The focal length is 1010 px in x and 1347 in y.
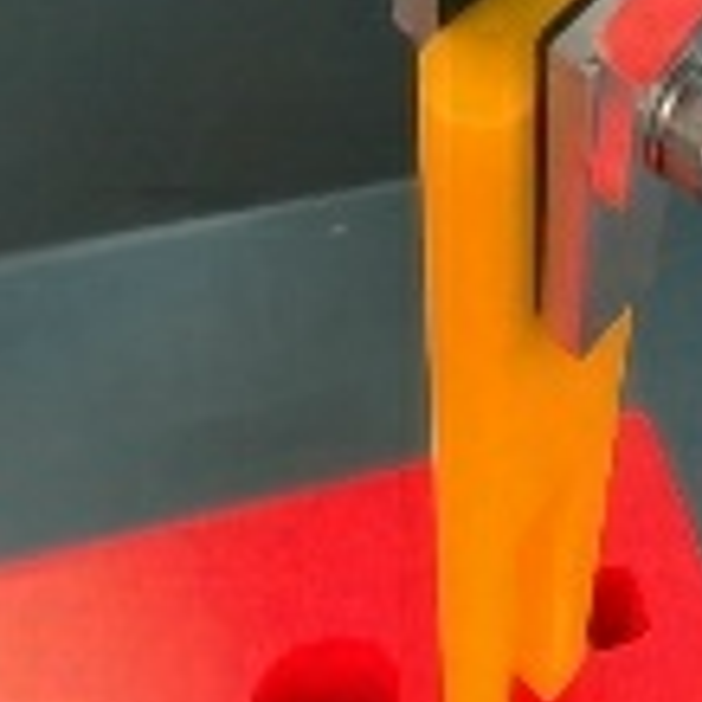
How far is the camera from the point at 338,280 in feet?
1.279

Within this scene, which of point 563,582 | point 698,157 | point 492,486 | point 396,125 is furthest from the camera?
point 396,125

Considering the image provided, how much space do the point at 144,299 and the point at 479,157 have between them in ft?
0.888

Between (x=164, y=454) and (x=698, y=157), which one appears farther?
(x=164, y=454)

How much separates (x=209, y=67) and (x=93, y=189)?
55 mm

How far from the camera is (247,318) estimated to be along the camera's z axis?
37.9cm

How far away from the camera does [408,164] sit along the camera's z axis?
416mm

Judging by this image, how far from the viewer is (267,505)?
0.911 feet

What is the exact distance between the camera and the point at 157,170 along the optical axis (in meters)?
0.393

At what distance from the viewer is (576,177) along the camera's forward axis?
12.8cm

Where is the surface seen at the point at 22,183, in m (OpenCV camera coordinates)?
(-0.116, -0.044, 0.382)

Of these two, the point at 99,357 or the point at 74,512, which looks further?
the point at 99,357

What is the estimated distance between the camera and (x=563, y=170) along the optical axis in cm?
12.9

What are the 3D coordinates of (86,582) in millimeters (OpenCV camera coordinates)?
(-67, 45, 265)

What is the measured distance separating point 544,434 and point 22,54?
0.258 m

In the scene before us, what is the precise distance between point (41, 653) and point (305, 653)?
0.064m

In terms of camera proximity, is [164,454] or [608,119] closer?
[608,119]

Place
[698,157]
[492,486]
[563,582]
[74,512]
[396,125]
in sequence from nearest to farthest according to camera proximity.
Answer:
[698,157] → [492,486] → [563,582] → [74,512] → [396,125]

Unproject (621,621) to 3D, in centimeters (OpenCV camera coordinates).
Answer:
(7.6, 5.7, 27.3)

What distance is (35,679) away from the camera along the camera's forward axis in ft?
0.826

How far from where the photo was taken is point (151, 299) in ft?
1.256

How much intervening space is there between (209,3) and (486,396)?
0.818 ft
